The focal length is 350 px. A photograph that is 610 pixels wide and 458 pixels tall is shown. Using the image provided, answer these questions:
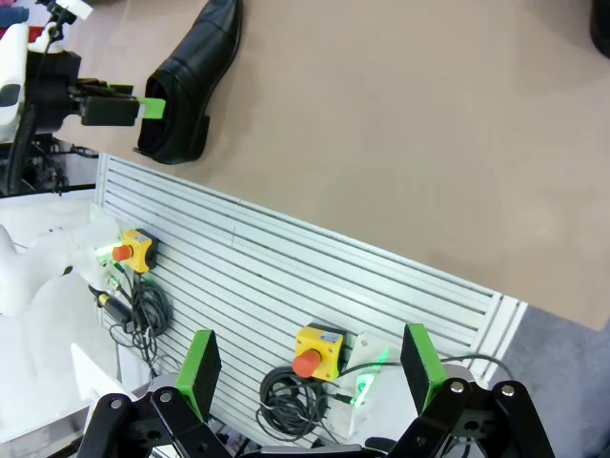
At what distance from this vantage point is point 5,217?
781mm

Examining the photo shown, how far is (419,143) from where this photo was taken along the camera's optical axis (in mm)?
360

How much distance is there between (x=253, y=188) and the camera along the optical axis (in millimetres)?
467

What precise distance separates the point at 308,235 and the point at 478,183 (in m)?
0.319

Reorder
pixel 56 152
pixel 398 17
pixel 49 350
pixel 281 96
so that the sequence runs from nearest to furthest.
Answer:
1. pixel 398 17
2. pixel 281 96
3. pixel 49 350
4. pixel 56 152

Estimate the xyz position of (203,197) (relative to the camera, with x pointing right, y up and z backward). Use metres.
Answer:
(-0.208, 0.076, -0.690)

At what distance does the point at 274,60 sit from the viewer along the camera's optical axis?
419 millimetres

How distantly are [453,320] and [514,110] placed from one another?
13.13 inches

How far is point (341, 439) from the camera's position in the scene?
611 millimetres

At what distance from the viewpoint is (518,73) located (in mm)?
295

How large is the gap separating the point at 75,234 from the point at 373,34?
773 mm

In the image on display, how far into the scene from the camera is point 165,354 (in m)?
0.848

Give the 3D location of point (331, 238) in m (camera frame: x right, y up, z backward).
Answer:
(0.044, -0.005, -0.578)

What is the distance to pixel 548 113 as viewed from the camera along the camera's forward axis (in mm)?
288

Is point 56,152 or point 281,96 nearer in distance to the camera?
point 281,96

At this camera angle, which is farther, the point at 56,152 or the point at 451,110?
the point at 56,152

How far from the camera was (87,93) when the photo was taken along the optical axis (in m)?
0.292

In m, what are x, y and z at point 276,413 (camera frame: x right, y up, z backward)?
(-0.058, -0.368, -0.653)

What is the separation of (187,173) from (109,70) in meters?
0.334

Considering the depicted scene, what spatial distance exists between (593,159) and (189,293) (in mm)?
780

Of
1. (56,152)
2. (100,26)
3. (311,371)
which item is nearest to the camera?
(311,371)

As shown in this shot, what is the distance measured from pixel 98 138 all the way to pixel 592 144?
82.5 cm

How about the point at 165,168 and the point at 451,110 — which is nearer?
the point at 451,110
